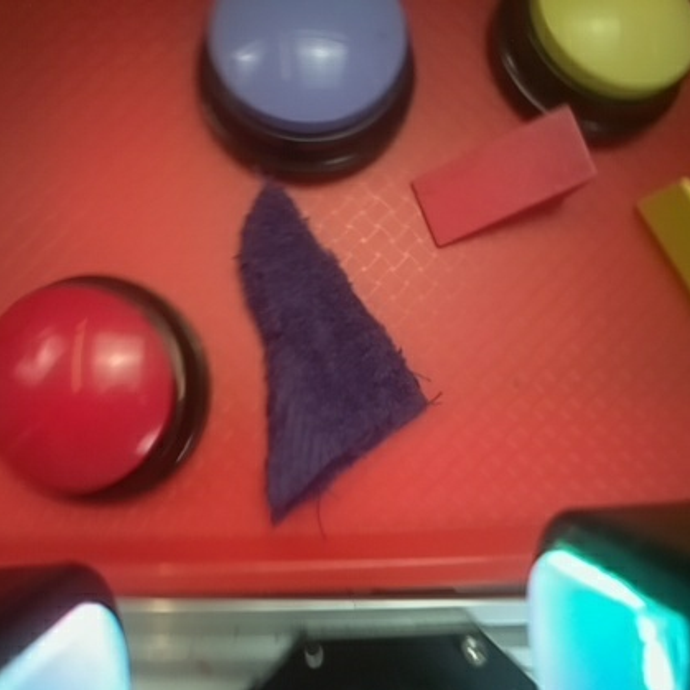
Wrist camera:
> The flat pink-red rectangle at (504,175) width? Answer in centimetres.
Close to 3.0 centimetres.
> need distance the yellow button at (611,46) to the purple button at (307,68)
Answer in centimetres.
Best guess: 11.6 centimetres.
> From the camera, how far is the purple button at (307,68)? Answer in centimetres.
18.8 centimetres, roughly.
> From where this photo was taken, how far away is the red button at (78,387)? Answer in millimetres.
The depth is 179 millimetres.
